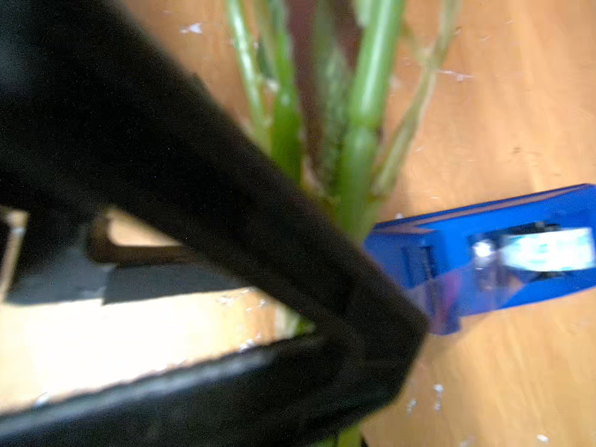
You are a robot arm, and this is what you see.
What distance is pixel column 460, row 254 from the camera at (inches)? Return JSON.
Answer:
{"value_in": 5}
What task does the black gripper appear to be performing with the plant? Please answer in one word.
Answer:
Grasping
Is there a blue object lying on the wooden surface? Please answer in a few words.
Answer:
Yes, there is one.
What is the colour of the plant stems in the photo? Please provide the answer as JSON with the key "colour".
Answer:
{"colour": "green"}
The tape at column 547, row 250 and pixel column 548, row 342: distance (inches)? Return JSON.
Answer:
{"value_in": 6}
